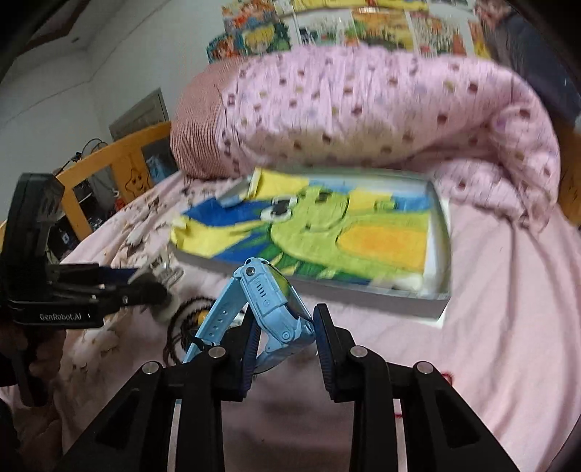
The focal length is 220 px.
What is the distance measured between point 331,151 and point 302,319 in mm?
336

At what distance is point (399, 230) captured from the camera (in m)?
0.265

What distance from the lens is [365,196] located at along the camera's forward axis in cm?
34.2

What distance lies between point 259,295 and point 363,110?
0.321 m

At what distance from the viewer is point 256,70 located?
1.306 ft

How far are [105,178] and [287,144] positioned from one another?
2088 millimetres

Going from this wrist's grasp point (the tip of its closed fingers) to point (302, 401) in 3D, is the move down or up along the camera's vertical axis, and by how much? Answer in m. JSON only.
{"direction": "down", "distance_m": 0.072}

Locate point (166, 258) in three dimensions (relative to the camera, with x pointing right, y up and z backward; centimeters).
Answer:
(-10.5, -0.5, -17.6)

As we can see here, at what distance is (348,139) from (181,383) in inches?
14.56

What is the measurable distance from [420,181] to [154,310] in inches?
15.94

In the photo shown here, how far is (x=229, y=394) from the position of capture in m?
0.062

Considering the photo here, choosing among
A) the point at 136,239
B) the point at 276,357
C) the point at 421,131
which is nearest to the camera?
the point at 276,357

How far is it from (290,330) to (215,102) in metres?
0.539

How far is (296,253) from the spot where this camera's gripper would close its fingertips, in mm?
145

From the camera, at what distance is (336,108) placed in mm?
303

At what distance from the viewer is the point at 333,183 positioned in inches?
15.05

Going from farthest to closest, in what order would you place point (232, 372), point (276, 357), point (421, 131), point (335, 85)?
point (335, 85) > point (421, 131) > point (276, 357) > point (232, 372)

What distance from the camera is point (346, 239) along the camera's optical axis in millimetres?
272

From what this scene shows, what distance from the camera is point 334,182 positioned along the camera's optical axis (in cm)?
38.1

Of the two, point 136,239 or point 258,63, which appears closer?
point 136,239

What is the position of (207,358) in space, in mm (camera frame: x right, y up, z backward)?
(-29, -38, -71)

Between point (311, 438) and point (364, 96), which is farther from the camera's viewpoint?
point (364, 96)

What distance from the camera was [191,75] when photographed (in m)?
0.950

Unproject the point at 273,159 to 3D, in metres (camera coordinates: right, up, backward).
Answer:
(-0.026, 0.190, -0.425)

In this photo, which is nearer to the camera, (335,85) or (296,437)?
(296,437)

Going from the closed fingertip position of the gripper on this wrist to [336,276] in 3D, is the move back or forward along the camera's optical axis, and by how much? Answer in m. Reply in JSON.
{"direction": "forward", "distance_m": 0.097}

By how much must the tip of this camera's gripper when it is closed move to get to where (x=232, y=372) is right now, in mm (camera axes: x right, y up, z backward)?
(-20, -5, 60)
